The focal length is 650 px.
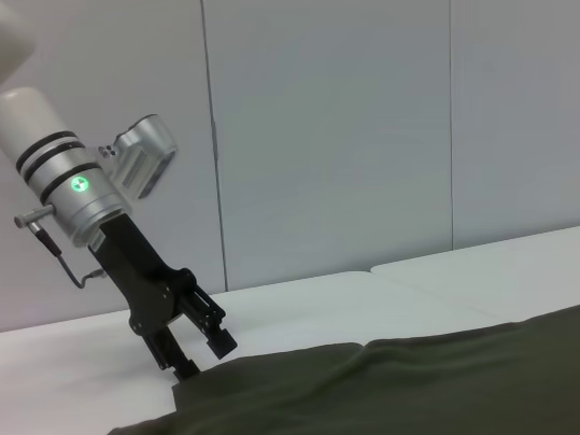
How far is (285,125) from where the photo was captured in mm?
909

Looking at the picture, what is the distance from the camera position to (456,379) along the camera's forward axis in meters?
0.542

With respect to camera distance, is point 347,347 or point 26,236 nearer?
point 347,347

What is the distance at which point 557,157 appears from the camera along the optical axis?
1.126m

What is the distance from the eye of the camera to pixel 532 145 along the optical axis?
1.098m

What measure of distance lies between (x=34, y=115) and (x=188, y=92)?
0.940ft

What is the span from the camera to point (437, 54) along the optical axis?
0.995m

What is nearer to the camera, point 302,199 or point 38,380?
point 38,380

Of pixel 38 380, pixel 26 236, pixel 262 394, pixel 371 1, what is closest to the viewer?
pixel 262 394

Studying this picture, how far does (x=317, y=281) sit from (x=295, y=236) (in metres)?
0.074

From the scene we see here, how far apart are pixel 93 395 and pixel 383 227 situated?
53.7cm

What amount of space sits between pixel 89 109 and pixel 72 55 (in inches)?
2.54

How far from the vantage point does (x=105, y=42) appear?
31.53 inches

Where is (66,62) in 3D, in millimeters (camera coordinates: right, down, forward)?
(-264, -183, 788)

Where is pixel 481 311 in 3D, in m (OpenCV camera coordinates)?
(0.215, 0.106, 0.727)

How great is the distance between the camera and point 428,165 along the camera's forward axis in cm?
101.8

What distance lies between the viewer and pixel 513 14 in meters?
1.043

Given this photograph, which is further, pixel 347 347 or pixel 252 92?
pixel 252 92

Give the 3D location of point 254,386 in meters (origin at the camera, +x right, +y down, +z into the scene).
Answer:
(-0.031, 0.146, 0.569)

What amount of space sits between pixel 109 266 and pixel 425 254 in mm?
592

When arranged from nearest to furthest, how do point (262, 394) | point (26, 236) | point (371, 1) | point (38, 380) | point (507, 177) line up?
1. point (262, 394)
2. point (38, 380)
3. point (26, 236)
4. point (371, 1)
5. point (507, 177)

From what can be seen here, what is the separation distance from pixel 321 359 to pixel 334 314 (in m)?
0.145

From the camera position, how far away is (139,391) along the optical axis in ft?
1.943
